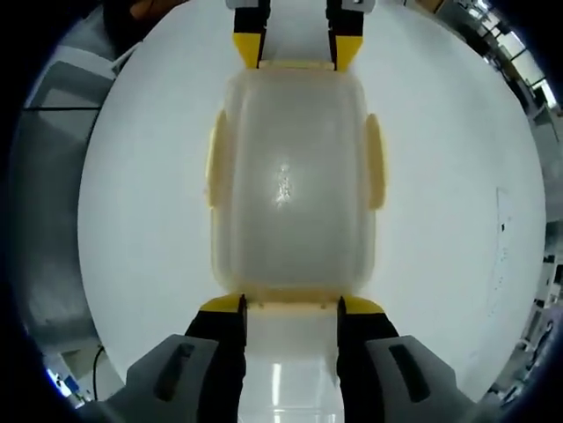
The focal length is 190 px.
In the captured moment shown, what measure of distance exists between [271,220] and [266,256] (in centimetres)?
2.5

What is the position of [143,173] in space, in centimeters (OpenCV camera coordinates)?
(-12.9, -3.7, 12.6)

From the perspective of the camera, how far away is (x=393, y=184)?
0.125 m

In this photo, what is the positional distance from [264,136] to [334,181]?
0.197ft

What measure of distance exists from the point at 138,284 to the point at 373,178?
22.1 centimetres

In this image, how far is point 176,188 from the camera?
0.126 m

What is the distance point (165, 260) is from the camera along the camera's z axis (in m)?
0.124

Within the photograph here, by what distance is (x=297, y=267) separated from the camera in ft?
0.403

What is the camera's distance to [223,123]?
0.416ft

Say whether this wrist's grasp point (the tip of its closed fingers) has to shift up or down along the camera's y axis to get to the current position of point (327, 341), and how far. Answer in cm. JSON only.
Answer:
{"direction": "down", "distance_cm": 4.4}

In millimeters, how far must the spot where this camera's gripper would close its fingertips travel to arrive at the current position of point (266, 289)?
27

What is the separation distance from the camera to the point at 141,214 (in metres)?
0.125

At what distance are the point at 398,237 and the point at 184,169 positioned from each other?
17.2 centimetres

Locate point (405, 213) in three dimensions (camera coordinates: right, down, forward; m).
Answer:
(0.091, -0.001, 0.124)

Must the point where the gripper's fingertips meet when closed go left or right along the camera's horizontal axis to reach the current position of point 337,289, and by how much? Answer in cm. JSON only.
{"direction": "right", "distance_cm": 2.3}

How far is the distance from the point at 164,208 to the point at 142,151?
6.6 cm

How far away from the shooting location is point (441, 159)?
126 mm

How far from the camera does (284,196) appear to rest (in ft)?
0.409

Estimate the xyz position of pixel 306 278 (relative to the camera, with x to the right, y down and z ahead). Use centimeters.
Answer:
(1.2, 4.4, 12.3)

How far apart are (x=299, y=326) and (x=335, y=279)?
0.045m

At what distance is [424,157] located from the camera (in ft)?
0.413

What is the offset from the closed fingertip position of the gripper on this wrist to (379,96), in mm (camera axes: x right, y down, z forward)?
(70, -161, 0)
